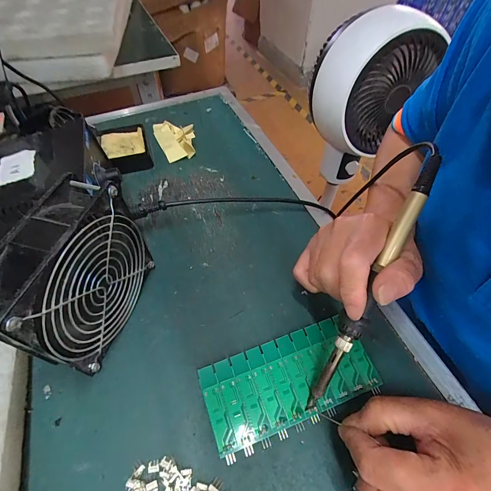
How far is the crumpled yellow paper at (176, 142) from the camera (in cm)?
42.0
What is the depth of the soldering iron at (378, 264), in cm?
22.2
